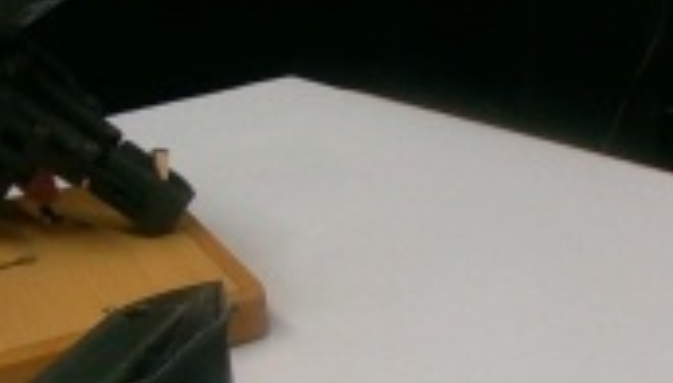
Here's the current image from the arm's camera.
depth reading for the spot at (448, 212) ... 485 millimetres
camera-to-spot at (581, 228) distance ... 457 millimetres
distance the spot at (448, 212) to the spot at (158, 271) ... 175 millimetres
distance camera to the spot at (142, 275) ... 378 millimetres
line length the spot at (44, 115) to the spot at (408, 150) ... 261 millimetres
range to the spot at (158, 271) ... 380 millimetres
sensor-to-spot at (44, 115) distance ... 396 millimetres
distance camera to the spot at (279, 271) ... 423 millimetres
